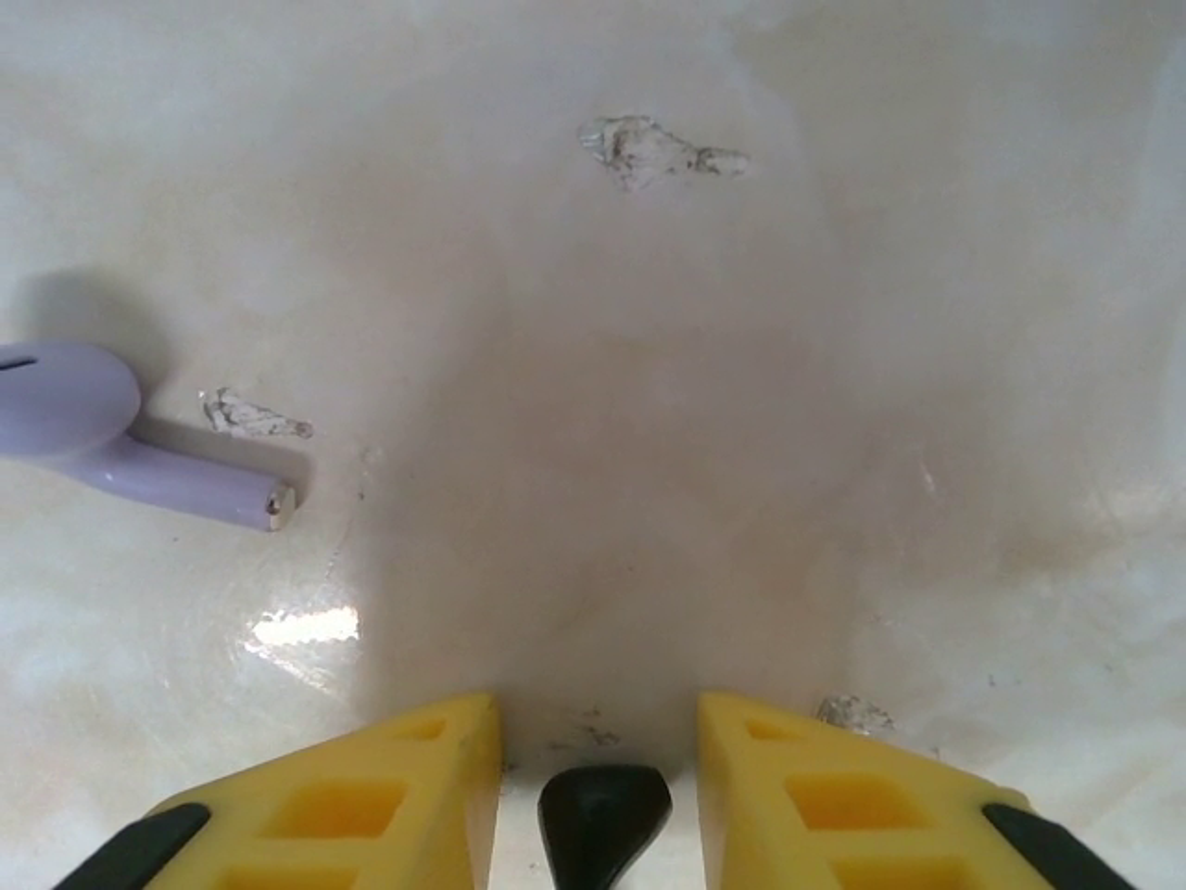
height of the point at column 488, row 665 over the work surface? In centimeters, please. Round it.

0 centimetres

